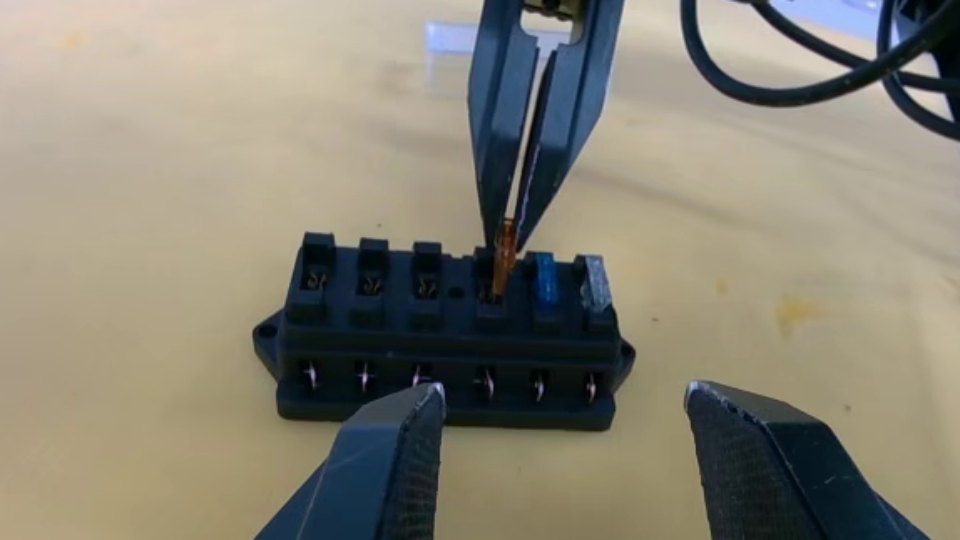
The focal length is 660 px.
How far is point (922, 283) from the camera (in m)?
0.263
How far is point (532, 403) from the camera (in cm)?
18.4
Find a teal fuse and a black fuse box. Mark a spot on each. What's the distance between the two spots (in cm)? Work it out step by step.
Teal fuse: pixel (546, 263), depth ≈ 18.7 cm
Black fuse box: pixel (375, 321), depth ≈ 17.5 cm
Difference in the image plane ≈ 4.9 cm
Depth difference = 18.7 − 17.5 = 1.2 cm
Total distance = √(difference in the image plane² + depth difference²) = √(4.9² + 1.2²) = 5.0 cm
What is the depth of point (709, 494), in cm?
9.5
